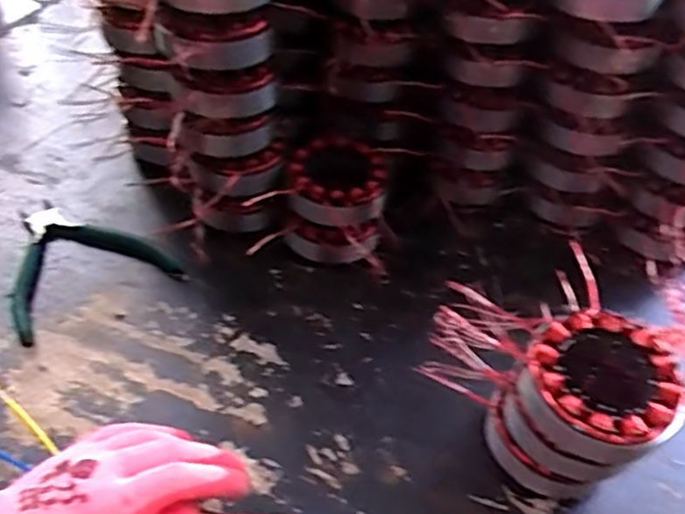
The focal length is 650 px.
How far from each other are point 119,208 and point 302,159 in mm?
177

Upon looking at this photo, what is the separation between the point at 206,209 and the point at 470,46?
25.1 centimetres

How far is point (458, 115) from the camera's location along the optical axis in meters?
0.58

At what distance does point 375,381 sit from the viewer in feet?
1.61

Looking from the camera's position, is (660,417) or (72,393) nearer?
(660,417)

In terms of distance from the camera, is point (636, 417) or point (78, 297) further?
point (78, 297)

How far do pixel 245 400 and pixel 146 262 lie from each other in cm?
16.5

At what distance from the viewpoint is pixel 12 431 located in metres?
0.44

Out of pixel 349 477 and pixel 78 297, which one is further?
pixel 78 297

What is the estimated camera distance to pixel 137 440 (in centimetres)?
36.5

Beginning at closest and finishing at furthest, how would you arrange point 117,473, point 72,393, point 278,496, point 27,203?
point 117,473 → point 278,496 → point 72,393 → point 27,203

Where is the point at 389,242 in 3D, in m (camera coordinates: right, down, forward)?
(0.042, -0.013, 0.572)

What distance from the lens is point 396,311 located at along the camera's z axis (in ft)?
1.76

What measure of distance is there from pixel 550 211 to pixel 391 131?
16.8cm

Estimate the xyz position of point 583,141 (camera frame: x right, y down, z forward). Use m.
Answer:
(0.203, -0.097, 0.545)

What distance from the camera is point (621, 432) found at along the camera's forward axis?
34.7 centimetres

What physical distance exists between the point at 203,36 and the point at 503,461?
0.36 metres

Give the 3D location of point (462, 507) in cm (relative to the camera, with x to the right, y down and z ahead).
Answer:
(7.8, 16.3, 42.4)

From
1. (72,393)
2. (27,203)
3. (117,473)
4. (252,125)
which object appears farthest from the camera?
(27,203)

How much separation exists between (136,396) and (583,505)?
317 mm

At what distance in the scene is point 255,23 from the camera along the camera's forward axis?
470 mm

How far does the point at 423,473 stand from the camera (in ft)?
1.45

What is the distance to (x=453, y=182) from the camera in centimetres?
60.8
